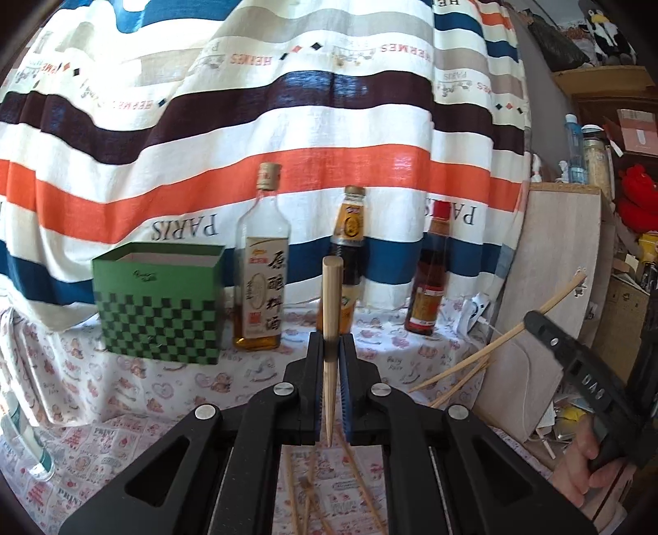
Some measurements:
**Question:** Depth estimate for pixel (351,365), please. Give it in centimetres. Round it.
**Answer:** Estimated at 10 cm.

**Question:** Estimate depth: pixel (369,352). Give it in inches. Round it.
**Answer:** That's 15 in.

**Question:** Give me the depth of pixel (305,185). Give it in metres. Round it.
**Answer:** About 0.35 m from the camera.

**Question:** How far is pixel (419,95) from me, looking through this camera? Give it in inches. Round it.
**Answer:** 11 in from the camera.

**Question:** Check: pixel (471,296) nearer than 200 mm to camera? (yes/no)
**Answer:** no

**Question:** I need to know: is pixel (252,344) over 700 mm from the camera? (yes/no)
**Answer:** no

